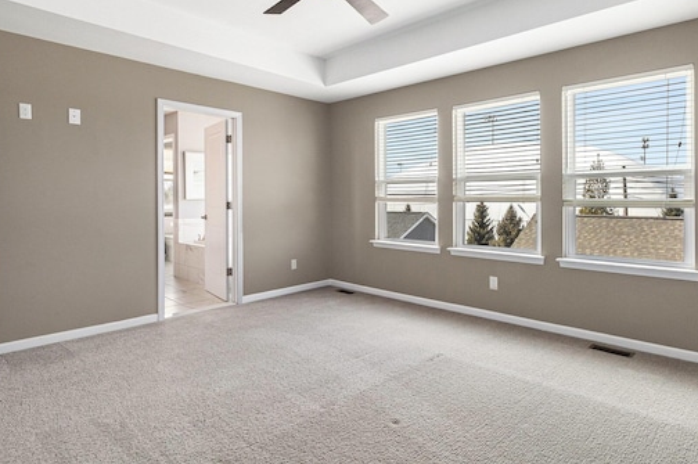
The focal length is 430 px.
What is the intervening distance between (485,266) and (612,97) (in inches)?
73.7

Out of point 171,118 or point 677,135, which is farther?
point 171,118

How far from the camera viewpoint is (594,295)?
3.59 m

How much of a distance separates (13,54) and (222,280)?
287 cm

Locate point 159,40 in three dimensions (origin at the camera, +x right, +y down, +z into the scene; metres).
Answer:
(-1.56, -1.58, 3.58)

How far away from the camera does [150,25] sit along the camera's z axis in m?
3.51

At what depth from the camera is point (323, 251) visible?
5.93 metres

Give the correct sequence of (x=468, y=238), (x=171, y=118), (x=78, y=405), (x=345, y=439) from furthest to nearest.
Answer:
(x=171, y=118), (x=468, y=238), (x=78, y=405), (x=345, y=439)

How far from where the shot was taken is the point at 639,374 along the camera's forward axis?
294 cm

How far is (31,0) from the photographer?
9.66 feet

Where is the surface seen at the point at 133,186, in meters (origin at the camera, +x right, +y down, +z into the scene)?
(-2.03, -0.44, 4.17)

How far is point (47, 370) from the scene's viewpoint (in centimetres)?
317

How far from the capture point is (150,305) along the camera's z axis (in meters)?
4.33

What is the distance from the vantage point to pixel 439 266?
186 inches

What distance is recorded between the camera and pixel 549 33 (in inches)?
130

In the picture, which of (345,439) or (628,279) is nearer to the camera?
(345,439)

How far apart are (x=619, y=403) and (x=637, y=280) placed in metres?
1.23

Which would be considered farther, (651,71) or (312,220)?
(312,220)

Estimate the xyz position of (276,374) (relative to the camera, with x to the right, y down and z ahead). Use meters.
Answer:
(-0.50, 0.98, 3.07)

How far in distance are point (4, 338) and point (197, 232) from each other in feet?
12.9

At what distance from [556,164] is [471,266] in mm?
1302

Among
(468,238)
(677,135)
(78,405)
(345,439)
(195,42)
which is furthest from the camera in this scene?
(468,238)

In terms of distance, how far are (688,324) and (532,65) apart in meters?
2.46
